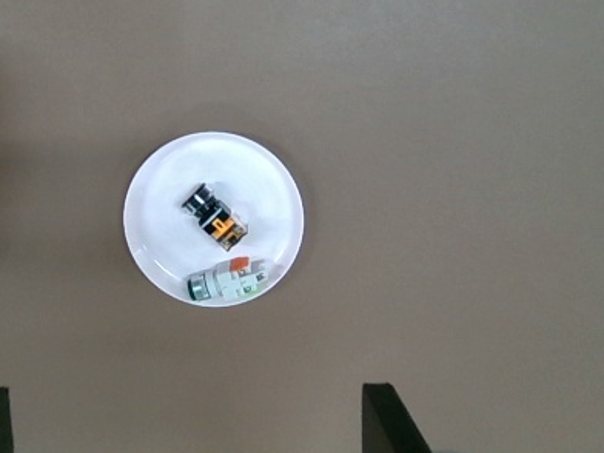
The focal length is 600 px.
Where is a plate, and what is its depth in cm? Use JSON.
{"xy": [153, 194], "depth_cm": 62.5}
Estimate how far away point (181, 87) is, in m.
0.609
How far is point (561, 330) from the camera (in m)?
0.631
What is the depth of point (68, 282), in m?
0.655
